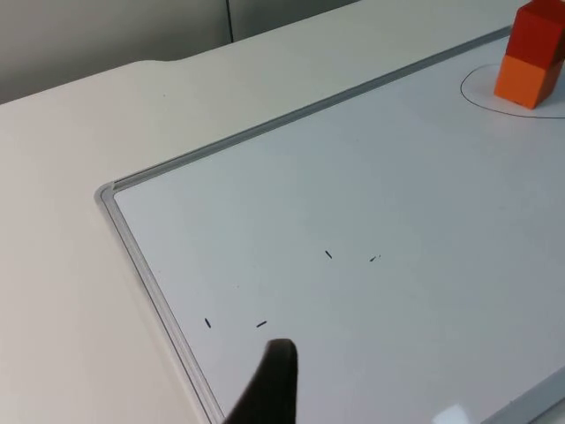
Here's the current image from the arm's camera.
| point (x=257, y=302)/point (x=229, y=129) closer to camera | Point (x=257, y=302). |
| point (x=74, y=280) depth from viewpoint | 48.4 cm. |
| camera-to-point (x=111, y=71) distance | 72.2 cm. |
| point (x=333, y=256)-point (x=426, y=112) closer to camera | Point (x=333, y=256). |
